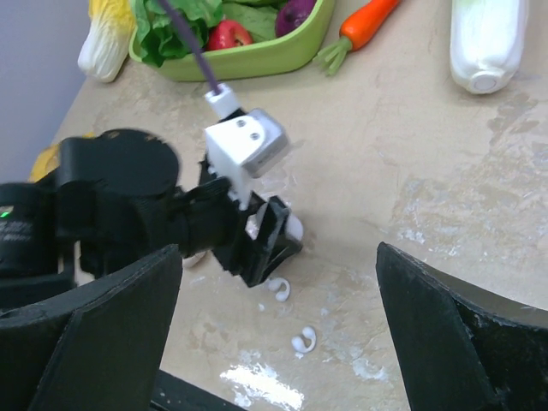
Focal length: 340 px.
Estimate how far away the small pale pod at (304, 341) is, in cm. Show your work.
True size ≈ 2.8 cm
Edge pixels: (295, 350), (314, 333)
Size in pixels = √((314 − 295)² + (350 − 333)²) = 25 px
Distance = focal length × true size ÷ size in pixels = 340 × 2.8 ÷ 25 = 38.1 cm
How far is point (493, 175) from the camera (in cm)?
35.9
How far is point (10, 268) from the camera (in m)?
0.192
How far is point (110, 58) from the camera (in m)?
0.668
